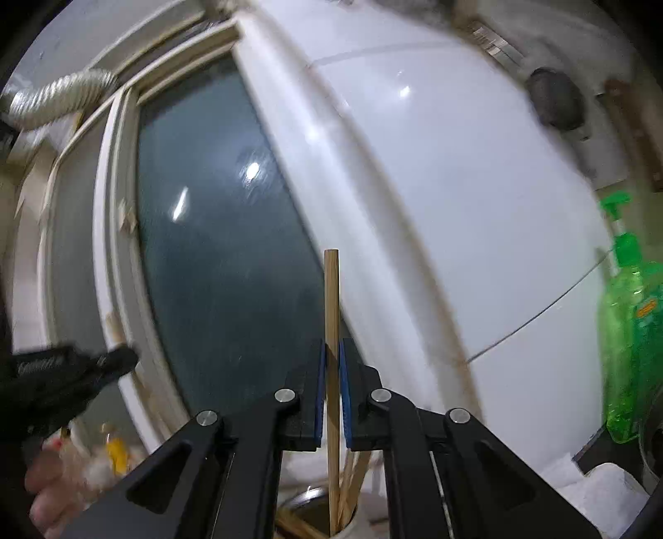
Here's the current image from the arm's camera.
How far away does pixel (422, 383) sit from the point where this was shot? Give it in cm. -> The depth is 26.4 cm.
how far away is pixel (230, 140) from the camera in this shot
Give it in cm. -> Around 42.3 cm.
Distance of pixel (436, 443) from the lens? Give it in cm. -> I'd say 6.2 cm.
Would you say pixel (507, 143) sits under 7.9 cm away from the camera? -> No
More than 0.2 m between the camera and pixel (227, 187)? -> Yes
